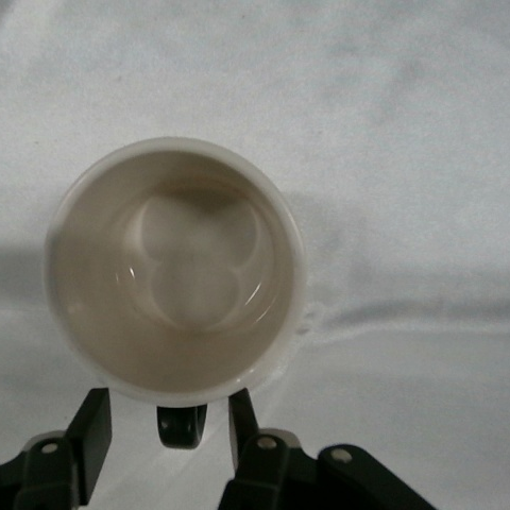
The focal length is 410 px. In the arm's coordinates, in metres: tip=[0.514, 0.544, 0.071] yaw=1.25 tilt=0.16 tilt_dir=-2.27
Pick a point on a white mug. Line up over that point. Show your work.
White mug: pixel (175, 266)
Spot straight below the gripper: (168, 406)
Offset right in the image ≈ -0.008 m
Offset up in the image ≈ 0.051 m
Image right, in the arm's axes = (cos(yaw), sin(yaw)) = (cos(1.25), sin(1.25)) = (0.315, 0.949)
Image up, in the arm's axes = (-sin(yaw), cos(yaw)) = (-0.949, 0.315)
Move = offset right * image right + offset up * image up = -0.008 * (0.315, 0.949) + 0.051 * (-0.949, 0.315) = (-0.051, 0.008) m
Target = tip + move = (0.514, 0.544) + (-0.051, 0.008) = (0.463, 0.552) m
Distance to move = sqrt((-0.051)^2 + 0.008^2) = 0.052 m
Lined up already (within 0.02 m)? 0.052 >= 0.02, so no
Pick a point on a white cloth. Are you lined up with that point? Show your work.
White cloth: pixel (386, 112)
Spot straight below the gripper: (168, 406)
Offset right in the image ≈ 0.103 m
Offset up in the image ≈ 0.131 m
Image right, in the arm's axes = (cos(yaw), sin(yaw)) = (cos(1.25), sin(1.25)) = (0.315, 0.949)
Image up, in the arm's axes = (-sin(yaw), cos(yaw)) = (-0.949, 0.315)
Move = offset right * image right + offset up * image up = 0.103 * (0.315, 0.949) + 0.131 * (-0.949, 0.315) = (-0.092, 0.139) m
Target = tip + move = (0.514, 0.544) + (-0.092, 0.139) = (0.422, 0.683) m
Distance to move = sqrt((-0.092)^2 + 0.139^2) = 0.167 m
Lined up (within 0.02 m)? 0.167 >= 0.02, so no
